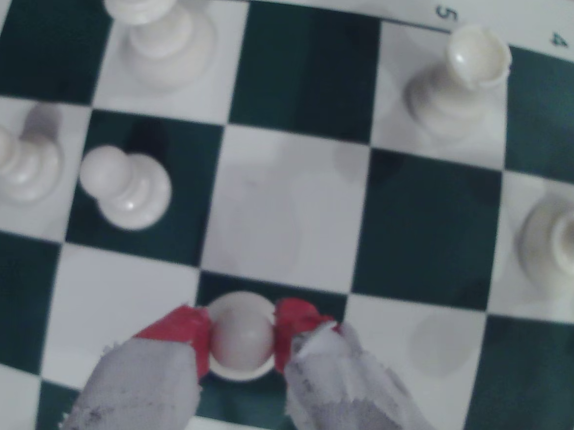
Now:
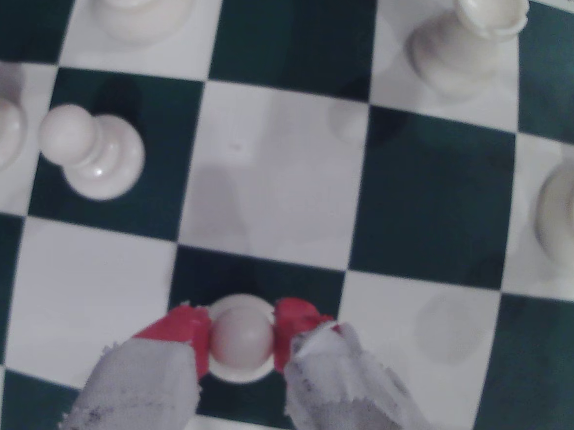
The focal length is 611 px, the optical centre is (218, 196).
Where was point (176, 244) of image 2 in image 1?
[199, 269]
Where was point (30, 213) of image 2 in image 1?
[67, 239]
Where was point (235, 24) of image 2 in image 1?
[252, 74]
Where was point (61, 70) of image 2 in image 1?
[95, 111]
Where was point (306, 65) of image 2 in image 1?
[315, 111]
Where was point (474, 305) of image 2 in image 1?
[462, 325]
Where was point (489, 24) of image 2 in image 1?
[474, 77]
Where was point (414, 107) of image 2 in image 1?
[411, 149]
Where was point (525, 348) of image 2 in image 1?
[509, 363]
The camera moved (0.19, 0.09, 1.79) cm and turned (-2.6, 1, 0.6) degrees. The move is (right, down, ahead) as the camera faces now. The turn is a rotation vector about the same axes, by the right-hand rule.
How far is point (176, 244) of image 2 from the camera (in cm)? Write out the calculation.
Match in image 1: (199, 269)
Lens distortion: small
With the camera's turn undone = (199, 269) rotated by (2.6, -1, -0.6) degrees = (189, 241)
Parallax in x = 189 - 176 = 13 px
Pixels from centre = 189 - 218 = -29 px
Depth = (focal length * move right - pixels from centre * move ahead) / parallax = (611 * 0.19 - (-29) * 1.79) / 13 = (116.09 - (-51.91)) / 13 = 168 / 13 = 12.9 cm
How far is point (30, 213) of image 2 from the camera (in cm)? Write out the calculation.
Match in image 1: (67, 239)
Lens distortion: too large to triangulate
Estimated depth ~ 13.9 cm
